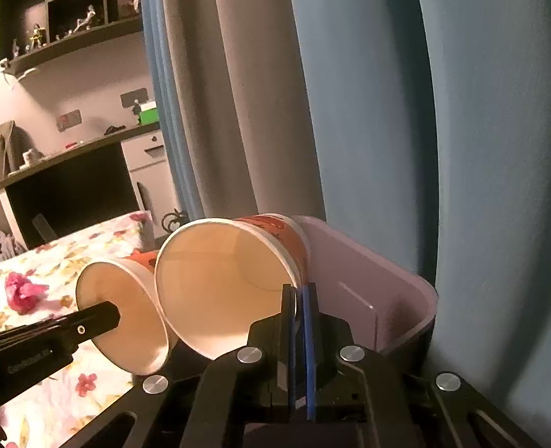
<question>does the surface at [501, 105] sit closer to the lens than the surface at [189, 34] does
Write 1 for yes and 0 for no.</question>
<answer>1</answer>
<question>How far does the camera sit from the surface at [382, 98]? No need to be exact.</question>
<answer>Depth: 20 centimetres.</answer>
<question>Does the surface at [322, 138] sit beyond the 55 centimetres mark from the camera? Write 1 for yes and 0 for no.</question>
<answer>0</answer>
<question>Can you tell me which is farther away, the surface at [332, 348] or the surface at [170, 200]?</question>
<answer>The surface at [170, 200] is farther.</answer>
